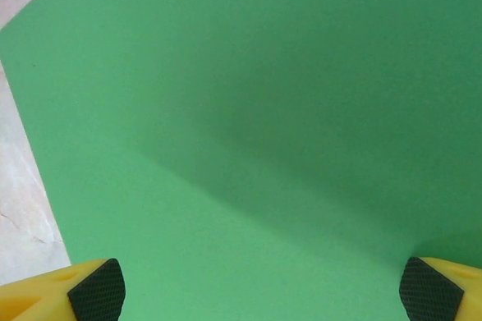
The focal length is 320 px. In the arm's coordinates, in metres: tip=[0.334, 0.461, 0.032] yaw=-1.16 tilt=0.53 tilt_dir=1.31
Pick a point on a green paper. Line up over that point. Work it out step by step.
Green paper: at (258, 129)
Going straight down, the gripper lands at: (286, 249)
Offset right in the image ≈ -0.009 m
Offset up in the image ≈ 0.041 m
Image right, in the arm's axes = (cos(yaw), sin(yaw)) = (cos(-1.16), sin(-1.16)) = (0.399, -0.917)
Image up, in the arm's axes = (-sin(yaw), cos(yaw)) = (0.917, 0.399)
Move = offset right * image right + offset up * image up = -0.009 * (0.399, -0.917) + 0.041 * (0.917, 0.399) = (0.034, 0.025) m
Target = tip + move = (0.334, 0.461) + (0.034, 0.025) = (0.368, 0.486) m
Length of the move = sqrt(0.034^2 + 0.025^2) = 0.042 m
Lined up already (within 0.02 m)? 0.042 >= 0.02, so no
